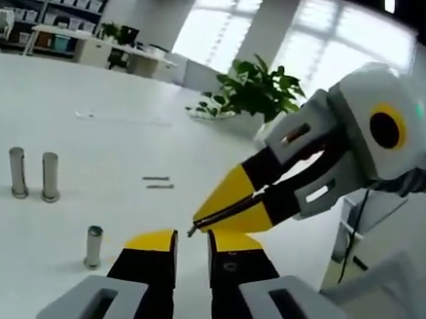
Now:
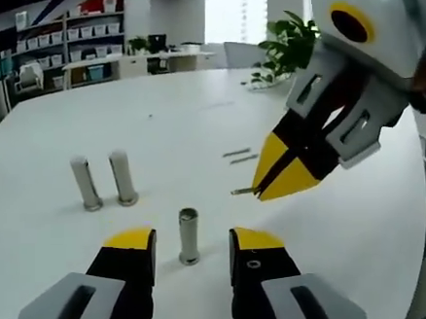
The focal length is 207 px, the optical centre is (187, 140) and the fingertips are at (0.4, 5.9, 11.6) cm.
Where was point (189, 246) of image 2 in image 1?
[92, 256]
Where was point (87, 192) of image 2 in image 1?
[17, 178]
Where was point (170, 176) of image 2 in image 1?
[91, 185]
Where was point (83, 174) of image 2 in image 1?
[17, 162]
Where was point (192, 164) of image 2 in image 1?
[113, 179]
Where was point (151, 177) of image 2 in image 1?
[74, 180]
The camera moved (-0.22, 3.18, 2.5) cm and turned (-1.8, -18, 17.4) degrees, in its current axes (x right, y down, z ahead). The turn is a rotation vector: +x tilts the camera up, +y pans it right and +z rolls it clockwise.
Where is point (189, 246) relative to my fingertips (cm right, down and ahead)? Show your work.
Match in image 1: (92, 256)
Lens distortion: too large to triangulate
Depth by eye ~ 15.2 cm
Right of the camera ~ 0.2 cm
Down from the camera ~ 8.7 cm
From the fingertips = (right, down, depth) - fingertips = (0.2, 8.7, 15.2) - (0.4, 5.9, 11.6) = (-0.2, 2.8, 3.6) cm
Is that point where the fingertips would close? no
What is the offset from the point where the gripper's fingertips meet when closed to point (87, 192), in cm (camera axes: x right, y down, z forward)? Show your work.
Match in image 1: (17, 178)
Lens distortion: too large to triangulate
Depth by eye ~ 20.7 cm
Right of the camera ~ -11.3 cm
Down from the camera ~ 5.8 cm
From the fingertips = (right, down, depth) - fingertips = (-11.3, 5.8, 20.7) - (0.4, 5.9, 11.6) = (-11.7, -0.1, 9.1) cm
Is that point where the fingertips would close? no
